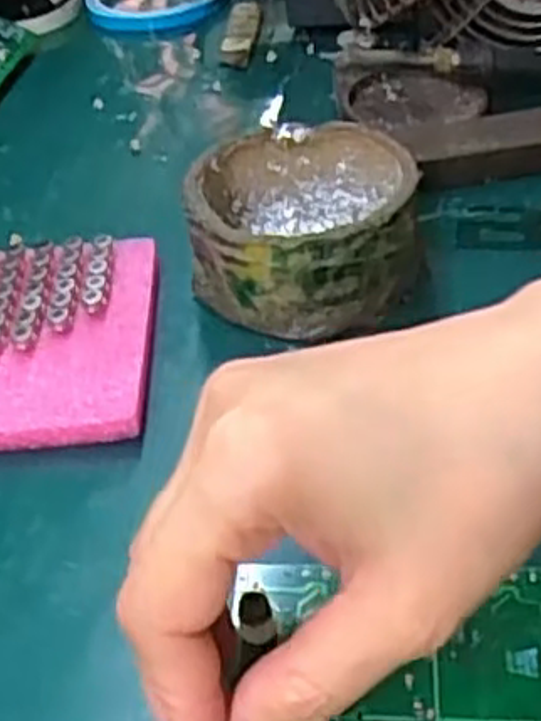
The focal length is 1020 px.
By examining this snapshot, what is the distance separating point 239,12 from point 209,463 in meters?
0.463

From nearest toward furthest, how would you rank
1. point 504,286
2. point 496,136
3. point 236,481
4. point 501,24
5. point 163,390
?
1. point 236,481
2. point 163,390
3. point 504,286
4. point 496,136
5. point 501,24

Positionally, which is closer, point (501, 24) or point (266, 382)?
point (266, 382)

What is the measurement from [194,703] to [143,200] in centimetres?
29.2

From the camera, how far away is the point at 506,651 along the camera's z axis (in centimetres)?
26.9

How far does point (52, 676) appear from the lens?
283 mm

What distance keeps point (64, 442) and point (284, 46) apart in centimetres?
32.0

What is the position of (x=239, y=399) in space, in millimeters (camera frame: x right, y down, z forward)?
(-7, 8, 222)

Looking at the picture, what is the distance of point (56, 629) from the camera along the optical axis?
29.6 cm

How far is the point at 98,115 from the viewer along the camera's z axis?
0.541 meters

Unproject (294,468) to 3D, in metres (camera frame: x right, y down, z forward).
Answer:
(0.005, 0.022, 0.210)

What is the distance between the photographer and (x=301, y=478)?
21.0cm

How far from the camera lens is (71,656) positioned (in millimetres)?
288

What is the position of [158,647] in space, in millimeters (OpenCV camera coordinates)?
(-24, 60, 217)

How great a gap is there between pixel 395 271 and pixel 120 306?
0.347 ft

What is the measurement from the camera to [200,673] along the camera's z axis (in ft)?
0.725

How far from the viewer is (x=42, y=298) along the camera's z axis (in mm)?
390

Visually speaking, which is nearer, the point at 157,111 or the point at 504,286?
the point at 504,286

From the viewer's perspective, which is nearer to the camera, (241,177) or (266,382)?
(266,382)

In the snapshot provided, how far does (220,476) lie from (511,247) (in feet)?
0.807

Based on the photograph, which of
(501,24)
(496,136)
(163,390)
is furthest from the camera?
(501,24)

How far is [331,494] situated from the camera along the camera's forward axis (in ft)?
0.695

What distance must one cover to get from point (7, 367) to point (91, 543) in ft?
0.273
